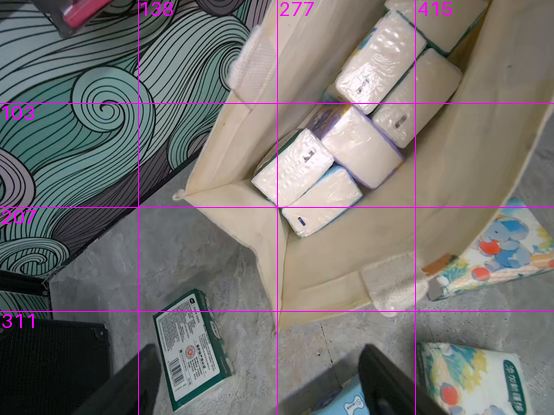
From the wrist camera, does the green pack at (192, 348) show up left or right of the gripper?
Left.
